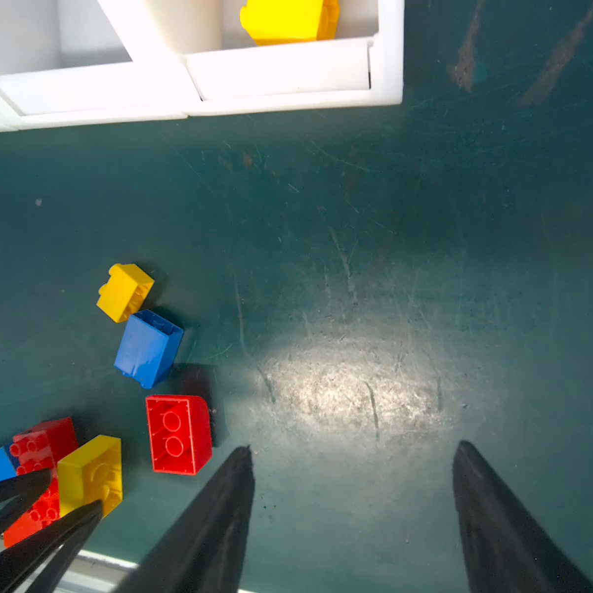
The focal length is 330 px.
To line up the gripper with the yellow lego @ x=124, y=293, which way, left or right, should the yellow lego @ x=124, y=293 be moved in the camera's view? Right.
Gust hitting the yellow lego @ x=124, y=293 on its centre-facing side: would it move right or left in the photo? Left.
